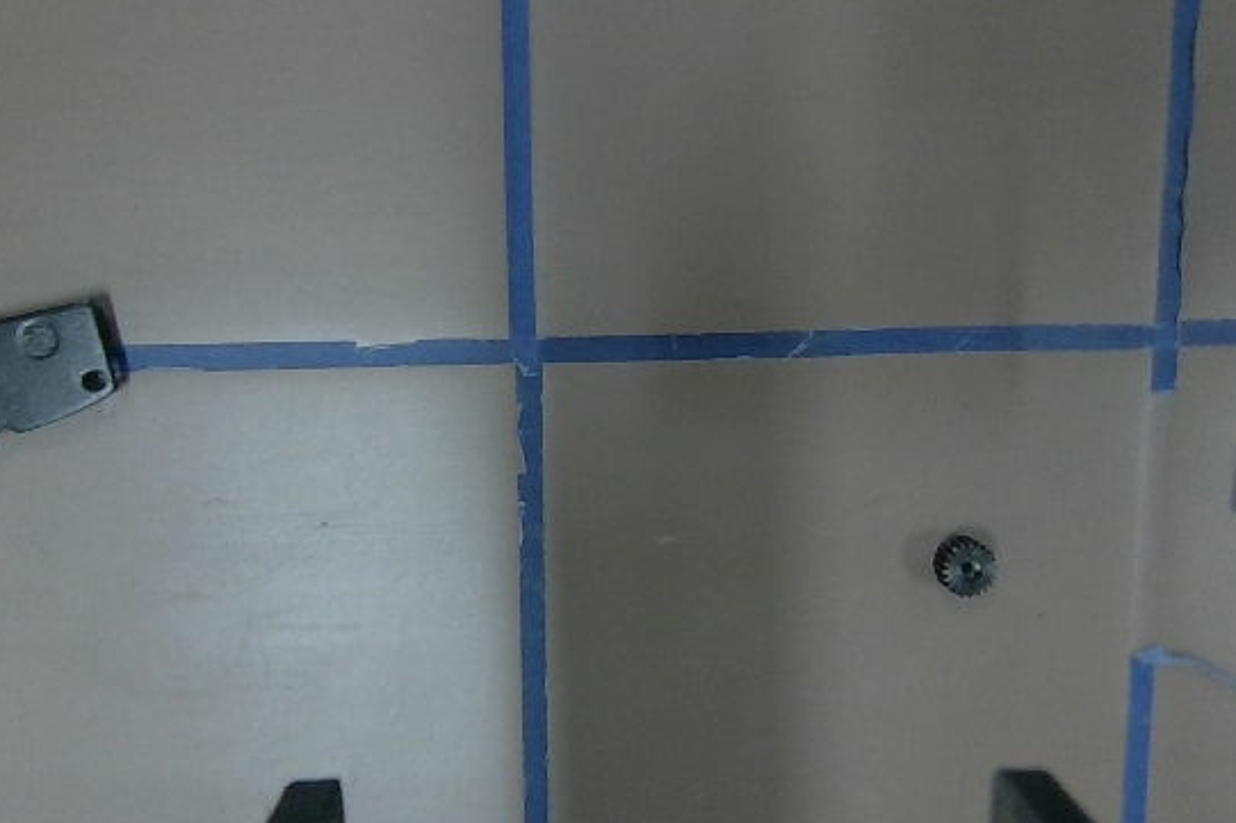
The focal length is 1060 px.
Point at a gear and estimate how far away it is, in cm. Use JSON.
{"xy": [965, 561], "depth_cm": 40.6}
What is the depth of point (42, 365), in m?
0.383
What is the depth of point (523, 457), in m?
0.401
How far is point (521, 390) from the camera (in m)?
0.398
